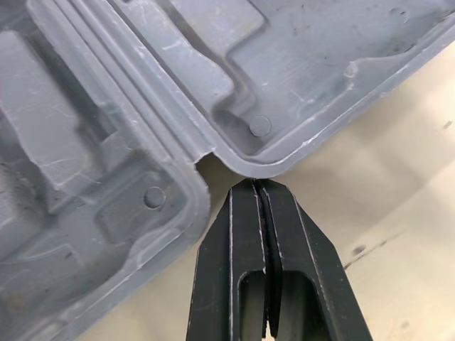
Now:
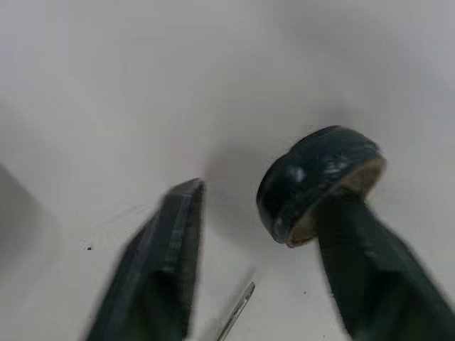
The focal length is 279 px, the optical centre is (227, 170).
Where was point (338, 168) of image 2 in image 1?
moved
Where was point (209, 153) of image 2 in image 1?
out of view
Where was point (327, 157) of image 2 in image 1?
moved
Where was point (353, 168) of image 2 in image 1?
moved
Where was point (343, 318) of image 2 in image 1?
on the gripper
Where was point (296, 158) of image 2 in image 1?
on the gripper
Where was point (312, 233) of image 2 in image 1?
on the gripper
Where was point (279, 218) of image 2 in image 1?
on the gripper
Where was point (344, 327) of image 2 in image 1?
on the gripper
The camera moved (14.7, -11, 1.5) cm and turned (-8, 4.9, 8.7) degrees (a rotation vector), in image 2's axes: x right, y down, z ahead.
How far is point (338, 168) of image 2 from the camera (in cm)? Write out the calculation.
In image 1: it moved, so can't triangulate
Depth ≈ 7.6 cm
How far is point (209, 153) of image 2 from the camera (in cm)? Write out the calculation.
In image 1: out of view, so can't triangulate
Depth ≈ 10.5 cm
